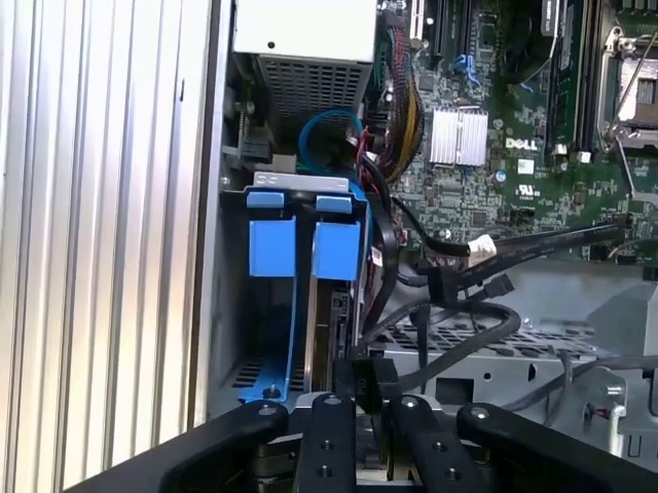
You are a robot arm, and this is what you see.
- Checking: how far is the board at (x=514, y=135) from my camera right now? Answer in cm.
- 32.6 cm
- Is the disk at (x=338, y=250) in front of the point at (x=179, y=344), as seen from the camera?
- yes
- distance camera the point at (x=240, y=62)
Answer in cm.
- 18.6 cm
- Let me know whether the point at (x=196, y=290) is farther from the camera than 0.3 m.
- no
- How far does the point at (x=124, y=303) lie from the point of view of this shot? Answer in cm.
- 33.5 cm
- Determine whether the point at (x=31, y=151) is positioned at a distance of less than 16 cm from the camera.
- no
